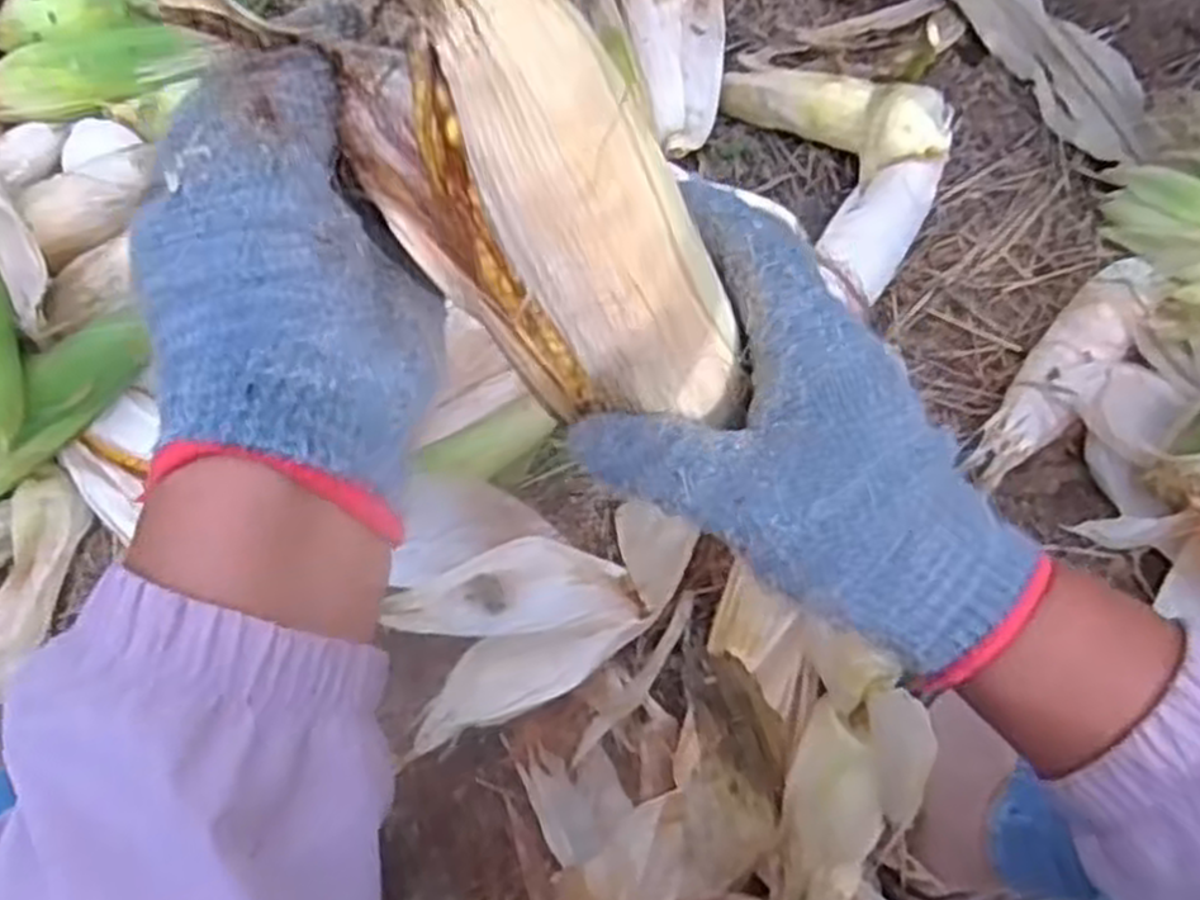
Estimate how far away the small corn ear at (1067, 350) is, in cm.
82.1
